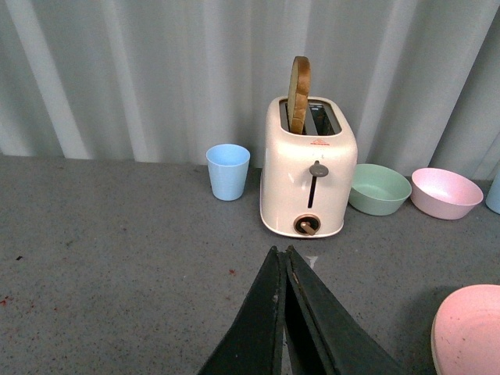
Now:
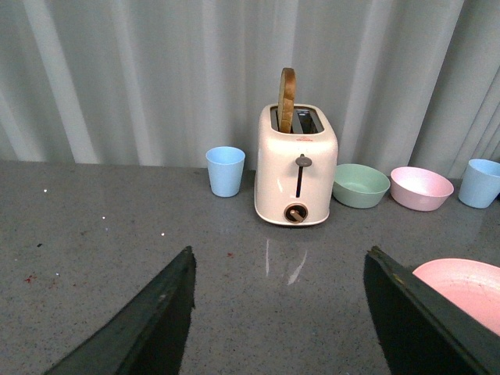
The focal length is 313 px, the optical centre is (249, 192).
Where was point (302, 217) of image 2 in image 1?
[314, 229]
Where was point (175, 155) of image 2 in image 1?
[173, 150]
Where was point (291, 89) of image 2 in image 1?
[305, 83]
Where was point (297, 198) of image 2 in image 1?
[309, 208]
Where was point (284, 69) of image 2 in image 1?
[297, 58]
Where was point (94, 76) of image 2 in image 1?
[81, 63]
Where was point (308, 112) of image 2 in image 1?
[321, 106]
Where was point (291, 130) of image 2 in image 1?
[304, 130]
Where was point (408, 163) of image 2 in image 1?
[429, 162]
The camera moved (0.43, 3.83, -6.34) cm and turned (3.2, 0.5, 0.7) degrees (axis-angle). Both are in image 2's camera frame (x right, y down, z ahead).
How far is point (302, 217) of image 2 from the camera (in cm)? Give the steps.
Same point in image 1: (314, 229)
Lens distortion: small
With the camera's turn undone = (314, 229) rotated by (-3.2, -0.5, -0.7) degrees = (312, 246)
Disparity in y = 246 − 217 = 29 px
Pixels from centre = 246 − 192 = 54 px
Depth = (focal length × move down − pixels from centre × move ahead) ÷ disparity = (313 × 3.83 − 54 × (-6.34)) ÷ 29 = (1198.79 − (-342.36)) ÷ 29 = 1541.15 ÷ 29 = 53.1 cm
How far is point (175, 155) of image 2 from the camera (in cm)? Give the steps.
Same point in image 1: (173, 150)
Lens distortion: small
With the camera's turn undone = (173, 150) rotated by (-3.2, -0.5, -0.7) degrees = (170, 169)
Disparity in y = 169 − 155 = 14 px
Pixels from centre = 169 − 192 = -23 px
Depth = (focal length × move down − pixels from centre × move ahead) ÷ disparity = (313 × 3.83 − (-23) × (-6.34)) ÷ 14 = (1198.79 − 145.82) ÷ 14 = 1052.97 ÷ 14 = 75.2 cm
